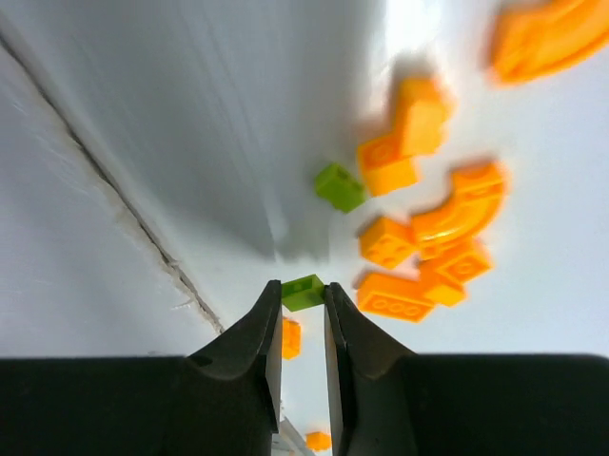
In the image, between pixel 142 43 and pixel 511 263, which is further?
pixel 511 263

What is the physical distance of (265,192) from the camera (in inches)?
5.27

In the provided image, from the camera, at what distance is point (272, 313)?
0.106 metres

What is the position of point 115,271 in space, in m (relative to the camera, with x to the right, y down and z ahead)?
(-0.080, 0.016, 0.153)

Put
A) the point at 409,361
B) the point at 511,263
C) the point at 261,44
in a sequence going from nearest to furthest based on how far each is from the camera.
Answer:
the point at 409,361
the point at 261,44
the point at 511,263

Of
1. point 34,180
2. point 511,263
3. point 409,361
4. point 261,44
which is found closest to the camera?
point 409,361

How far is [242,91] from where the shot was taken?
107 mm

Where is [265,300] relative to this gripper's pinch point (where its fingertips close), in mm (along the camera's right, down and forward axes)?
(-11, 0, -32)

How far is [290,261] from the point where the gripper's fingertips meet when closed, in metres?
0.016

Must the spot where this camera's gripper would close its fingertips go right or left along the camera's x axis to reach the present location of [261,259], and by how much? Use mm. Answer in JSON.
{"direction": "left", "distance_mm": 19}

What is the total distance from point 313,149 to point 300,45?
1.28 inches

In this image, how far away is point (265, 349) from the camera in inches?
3.20

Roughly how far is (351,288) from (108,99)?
12.1 cm

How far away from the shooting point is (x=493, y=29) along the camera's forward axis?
95mm

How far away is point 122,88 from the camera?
107 millimetres

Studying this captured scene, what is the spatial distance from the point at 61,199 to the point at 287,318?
0.373 ft

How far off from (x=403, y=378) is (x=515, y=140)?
0.109m

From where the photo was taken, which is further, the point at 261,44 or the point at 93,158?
the point at 93,158

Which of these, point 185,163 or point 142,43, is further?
point 185,163

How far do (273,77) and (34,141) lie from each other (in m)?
0.074

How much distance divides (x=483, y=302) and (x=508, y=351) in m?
0.057

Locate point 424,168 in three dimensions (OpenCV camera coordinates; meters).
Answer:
(0.038, -0.021, 0.125)

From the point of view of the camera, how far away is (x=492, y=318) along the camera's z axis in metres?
0.189

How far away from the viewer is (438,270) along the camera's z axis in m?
0.147

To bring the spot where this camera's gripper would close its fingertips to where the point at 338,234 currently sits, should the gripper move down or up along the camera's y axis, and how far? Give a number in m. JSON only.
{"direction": "up", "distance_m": 0.021}

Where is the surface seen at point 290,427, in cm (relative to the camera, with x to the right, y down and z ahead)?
(-1.7, 16.4, 31.2)

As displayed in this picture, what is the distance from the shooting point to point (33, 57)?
0.100 metres
